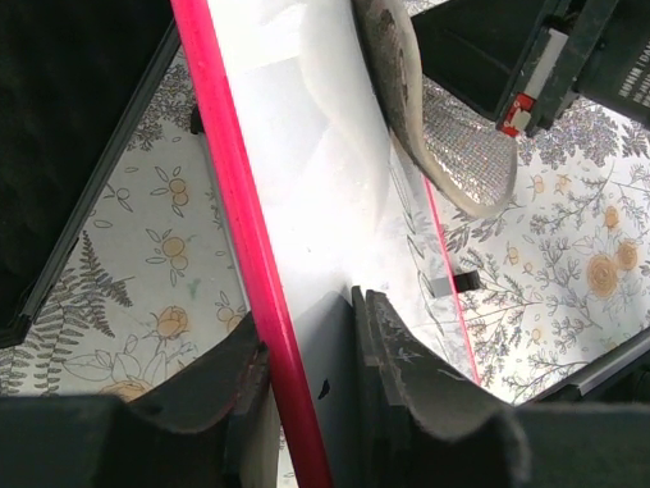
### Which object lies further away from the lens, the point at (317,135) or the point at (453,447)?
the point at (317,135)

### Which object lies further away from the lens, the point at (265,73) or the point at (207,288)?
the point at (207,288)

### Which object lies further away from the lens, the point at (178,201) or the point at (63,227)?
the point at (178,201)

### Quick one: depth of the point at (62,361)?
295 millimeters

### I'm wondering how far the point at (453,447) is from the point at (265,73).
103 millimeters

